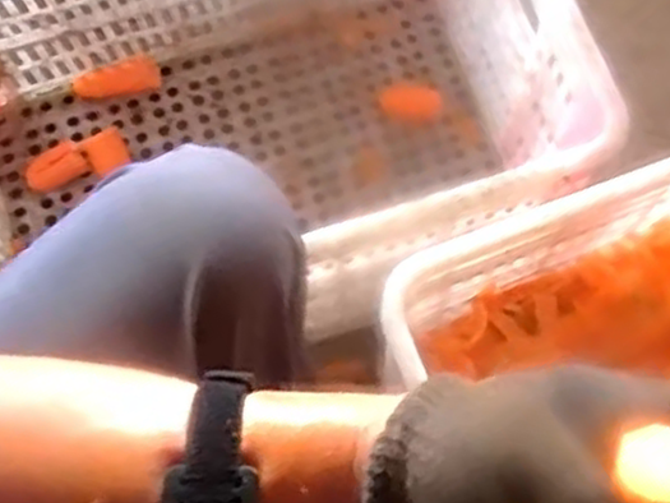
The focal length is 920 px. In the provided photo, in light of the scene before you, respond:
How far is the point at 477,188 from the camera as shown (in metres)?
0.605

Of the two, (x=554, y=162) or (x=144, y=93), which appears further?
(x=144, y=93)

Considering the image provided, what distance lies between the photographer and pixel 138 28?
904 millimetres

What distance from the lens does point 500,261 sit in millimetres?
639

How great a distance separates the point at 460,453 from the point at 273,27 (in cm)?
69.8

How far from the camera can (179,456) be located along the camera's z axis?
0.361m

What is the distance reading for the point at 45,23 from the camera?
0.845 meters

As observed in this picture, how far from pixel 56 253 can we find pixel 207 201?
0.072 m

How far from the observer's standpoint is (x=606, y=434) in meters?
0.335

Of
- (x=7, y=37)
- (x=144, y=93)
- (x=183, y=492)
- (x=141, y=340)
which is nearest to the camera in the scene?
(x=183, y=492)

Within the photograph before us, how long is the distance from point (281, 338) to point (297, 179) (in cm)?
43.8

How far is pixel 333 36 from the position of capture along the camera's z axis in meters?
0.921

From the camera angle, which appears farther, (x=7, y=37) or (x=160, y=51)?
(x=160, y=51)

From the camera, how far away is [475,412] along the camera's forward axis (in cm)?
34.1

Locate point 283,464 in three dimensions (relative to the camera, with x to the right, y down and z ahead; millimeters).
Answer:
(-19, 83, 369)

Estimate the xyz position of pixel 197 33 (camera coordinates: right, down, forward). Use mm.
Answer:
(-142, -225, 947)

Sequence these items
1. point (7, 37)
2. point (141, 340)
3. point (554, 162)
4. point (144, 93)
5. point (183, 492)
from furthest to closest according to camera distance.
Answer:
point (144, 93) > point (7, 37) > point (554, 162) > point (141, 340) > point (183, 492)

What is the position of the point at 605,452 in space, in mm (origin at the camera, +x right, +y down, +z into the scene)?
(97, 71, 328)

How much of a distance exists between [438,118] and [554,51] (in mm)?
261

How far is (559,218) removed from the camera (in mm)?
600

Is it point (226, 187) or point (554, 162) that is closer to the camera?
point (226, 187)

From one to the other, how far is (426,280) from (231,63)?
441 mm

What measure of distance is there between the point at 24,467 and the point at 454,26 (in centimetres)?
66.2
